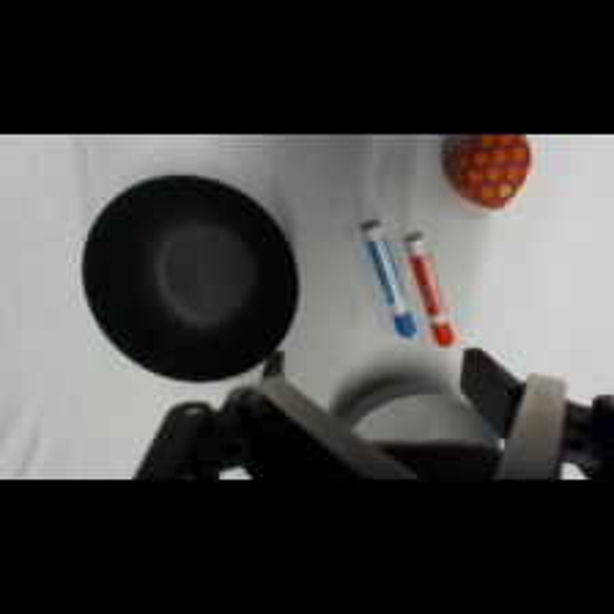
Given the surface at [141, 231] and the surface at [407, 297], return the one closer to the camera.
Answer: the surface at [141, 231]
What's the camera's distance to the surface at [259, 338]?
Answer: roughly 0.312 meters
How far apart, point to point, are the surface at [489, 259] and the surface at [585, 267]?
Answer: roughly 0.105 meters
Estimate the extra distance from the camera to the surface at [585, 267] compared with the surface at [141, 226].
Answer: roughly 0.056 meters
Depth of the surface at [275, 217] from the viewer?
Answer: roughly 0.317 meters
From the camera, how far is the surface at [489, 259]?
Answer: roughly 0.339 meters
